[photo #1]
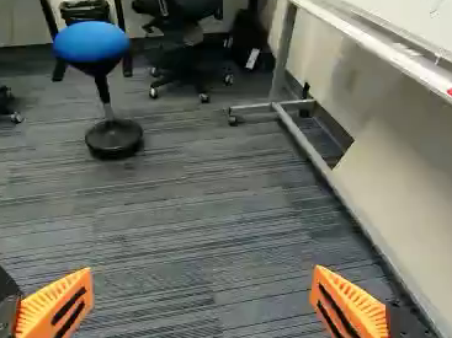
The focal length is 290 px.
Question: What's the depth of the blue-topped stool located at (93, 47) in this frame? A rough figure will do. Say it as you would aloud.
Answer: one hundred twenty-two centimetres

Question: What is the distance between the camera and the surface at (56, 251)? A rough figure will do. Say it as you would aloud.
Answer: one hundred nine centimetres

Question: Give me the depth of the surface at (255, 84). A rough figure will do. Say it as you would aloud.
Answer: two hundred forty centimetres

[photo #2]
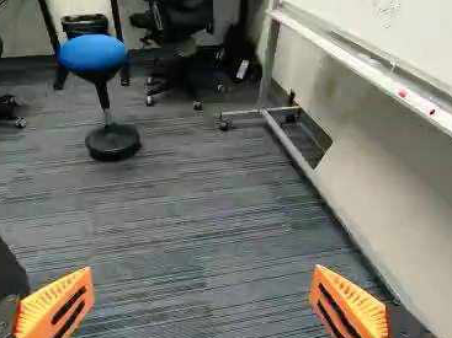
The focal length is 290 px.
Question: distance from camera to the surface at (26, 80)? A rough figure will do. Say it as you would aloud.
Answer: two hundred fifty-two centimetres

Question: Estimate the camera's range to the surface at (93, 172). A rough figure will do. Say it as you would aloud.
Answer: one hundred fifty-eight centimetres

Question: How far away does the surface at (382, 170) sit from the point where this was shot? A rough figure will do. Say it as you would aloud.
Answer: one hundred twenty-three centimetres

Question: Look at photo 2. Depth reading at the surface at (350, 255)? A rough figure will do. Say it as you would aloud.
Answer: one hundred twenty-seven centimetres

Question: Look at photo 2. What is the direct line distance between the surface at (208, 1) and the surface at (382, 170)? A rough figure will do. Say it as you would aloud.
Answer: one hundred sixty-five centimetres

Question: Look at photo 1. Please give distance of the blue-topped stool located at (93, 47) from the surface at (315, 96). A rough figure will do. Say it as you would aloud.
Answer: one hundred thirty-five centimetres

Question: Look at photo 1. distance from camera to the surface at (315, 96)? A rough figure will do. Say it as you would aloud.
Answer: two hundred one centimetres

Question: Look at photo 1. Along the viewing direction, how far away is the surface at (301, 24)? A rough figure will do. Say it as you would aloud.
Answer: two hundred twelve centimetres

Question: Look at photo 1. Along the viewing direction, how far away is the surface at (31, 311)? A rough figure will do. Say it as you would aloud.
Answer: twelve centimetres

